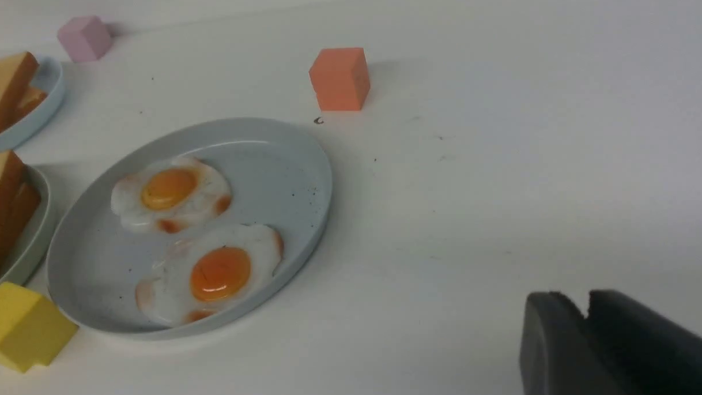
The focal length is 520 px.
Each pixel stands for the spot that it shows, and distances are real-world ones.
The spot at <110, 249> lies at a distance from the spot at <423, 156> of about 22.0 centimeters.
The spot at <12, 251> lies at a distance from the spot at <639, 324> of about 40.3 centimeters.
The spot at <660, 153> lies at a distance from the spot at <502, 52> of about 16.5 centimeters.
The camera is separated from the spot at <110, 249> by 35.4 centimeters.
The spot at <423, 156> lies at roughly 36.3 centimeters from the camera.
The spot at <87, 53> lies at roughly 58.1 centimeters from the camera.
The distance from the camera to the spot at <502, 52> comes out to 43.9 centimeters.
